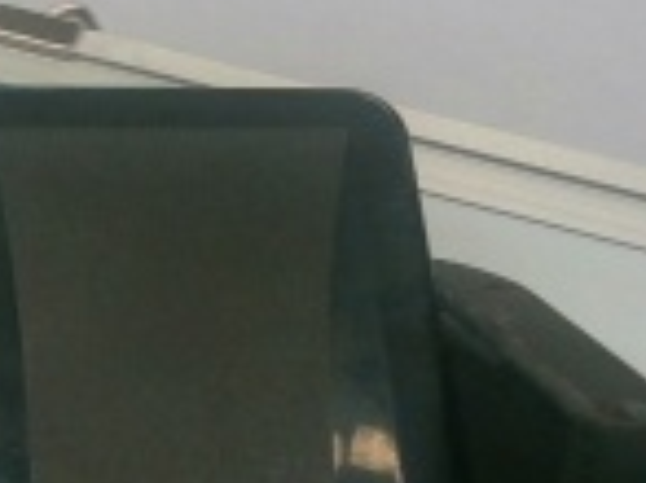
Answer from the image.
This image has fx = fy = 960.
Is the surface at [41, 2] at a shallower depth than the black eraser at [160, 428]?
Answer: No
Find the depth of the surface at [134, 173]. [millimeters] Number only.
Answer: 87
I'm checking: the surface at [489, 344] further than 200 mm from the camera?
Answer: No
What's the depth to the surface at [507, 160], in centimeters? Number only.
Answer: 18.7
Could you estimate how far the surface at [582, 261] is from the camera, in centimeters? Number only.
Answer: 17.9
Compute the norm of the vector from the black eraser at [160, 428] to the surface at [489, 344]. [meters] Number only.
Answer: 0.028
